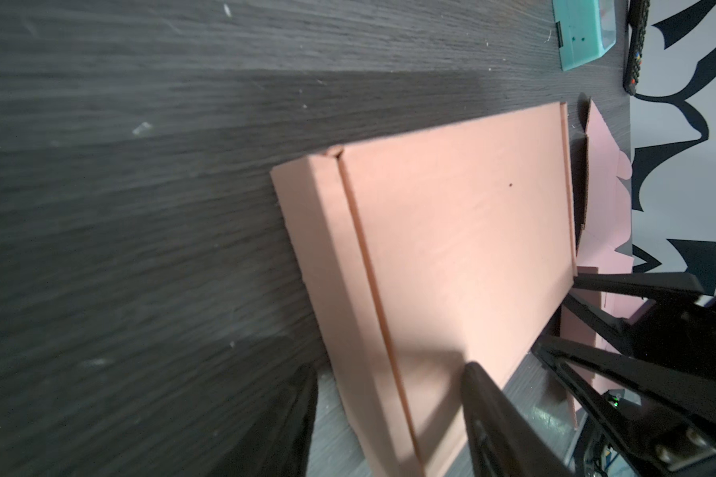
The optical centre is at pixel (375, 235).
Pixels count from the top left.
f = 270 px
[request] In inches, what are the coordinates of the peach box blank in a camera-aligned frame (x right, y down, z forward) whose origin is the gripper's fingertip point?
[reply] (0.5, -2.1, -0.4)
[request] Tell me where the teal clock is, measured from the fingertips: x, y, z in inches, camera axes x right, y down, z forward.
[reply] (6.6, -8.5, 5.1)
